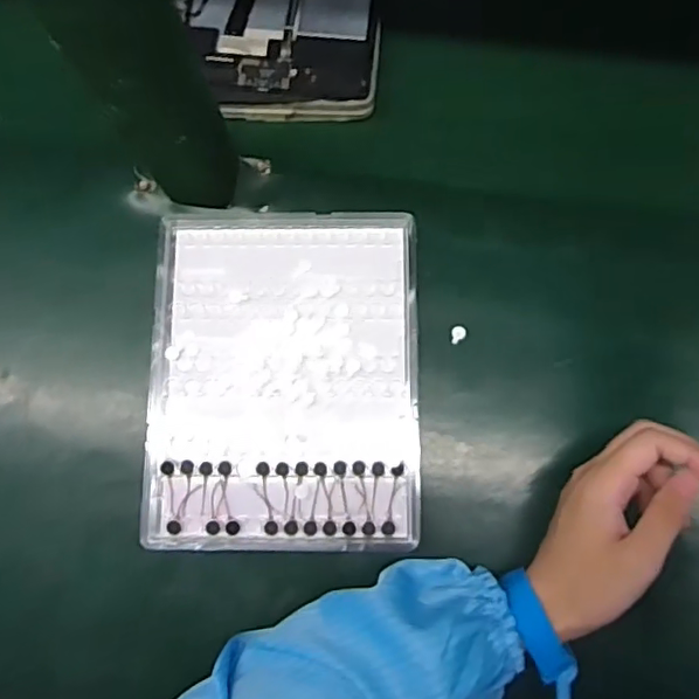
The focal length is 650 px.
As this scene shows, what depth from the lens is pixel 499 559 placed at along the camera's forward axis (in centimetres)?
42.3

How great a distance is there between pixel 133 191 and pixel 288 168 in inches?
4.41

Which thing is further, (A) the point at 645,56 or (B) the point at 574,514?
(A) the point at 645,56

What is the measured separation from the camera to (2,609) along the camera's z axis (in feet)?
1.418

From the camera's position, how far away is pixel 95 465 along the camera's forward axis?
0.448 metres

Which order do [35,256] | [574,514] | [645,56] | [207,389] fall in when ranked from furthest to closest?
[645,56], [35,256], [207,389], [574,514]

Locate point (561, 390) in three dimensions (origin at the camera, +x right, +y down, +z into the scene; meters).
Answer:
(0.145, 0.028, 0.446)

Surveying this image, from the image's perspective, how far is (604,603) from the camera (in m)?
0.354

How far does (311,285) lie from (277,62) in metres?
0.174

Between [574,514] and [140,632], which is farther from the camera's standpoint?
[140,632]

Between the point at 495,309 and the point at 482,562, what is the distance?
0.169 meters

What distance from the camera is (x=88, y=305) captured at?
1.526ft

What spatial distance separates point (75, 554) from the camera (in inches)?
17.26

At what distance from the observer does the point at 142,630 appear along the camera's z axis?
420mm

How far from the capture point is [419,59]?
0.530m

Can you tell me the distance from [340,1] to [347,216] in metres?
0.171

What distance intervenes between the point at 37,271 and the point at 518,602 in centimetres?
38.5

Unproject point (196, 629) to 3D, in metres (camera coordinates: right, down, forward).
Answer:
(-0.096, 0.177, 0.413)

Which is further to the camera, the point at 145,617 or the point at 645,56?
the point at 645,56

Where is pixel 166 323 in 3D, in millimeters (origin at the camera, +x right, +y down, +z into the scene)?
(-119, -17, 425)

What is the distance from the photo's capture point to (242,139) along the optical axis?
0.476 metres

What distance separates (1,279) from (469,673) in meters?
0.397

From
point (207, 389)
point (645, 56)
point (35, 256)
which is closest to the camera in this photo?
point (207, 389)
